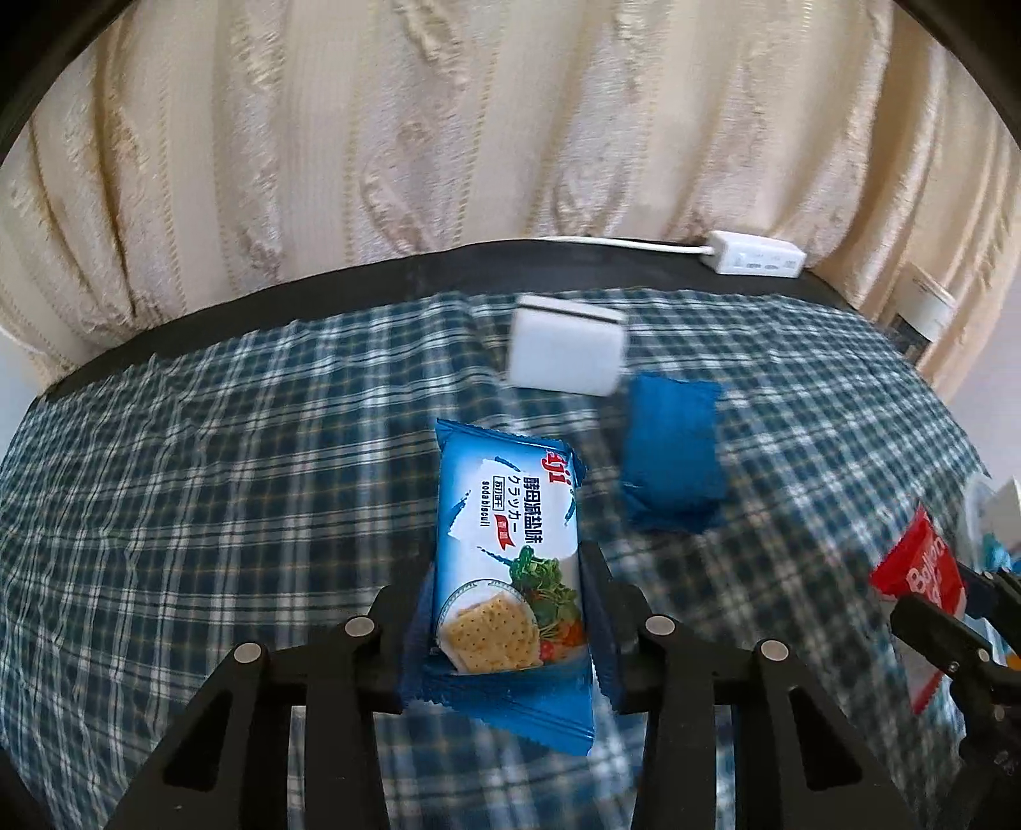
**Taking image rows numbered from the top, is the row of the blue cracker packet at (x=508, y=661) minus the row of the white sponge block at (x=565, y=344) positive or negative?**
Positive

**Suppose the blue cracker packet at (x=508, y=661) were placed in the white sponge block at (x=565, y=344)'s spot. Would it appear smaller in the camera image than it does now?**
Yes

